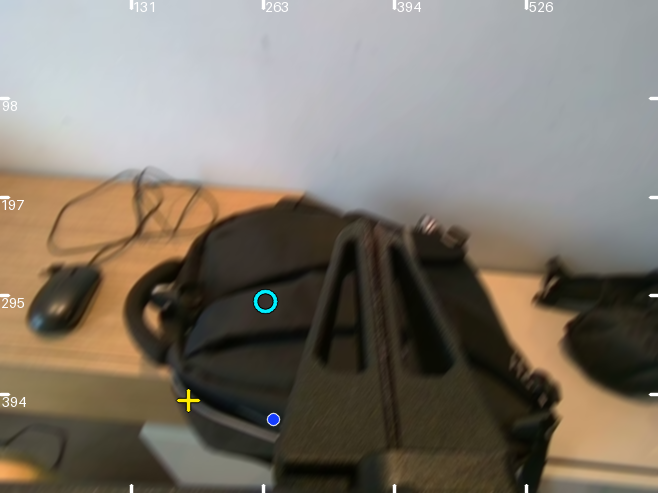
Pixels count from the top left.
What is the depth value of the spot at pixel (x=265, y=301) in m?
0.467 m
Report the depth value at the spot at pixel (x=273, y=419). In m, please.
0.413 m
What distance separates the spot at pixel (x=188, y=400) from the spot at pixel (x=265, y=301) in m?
0.135 m
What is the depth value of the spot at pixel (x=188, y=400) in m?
0.471 m
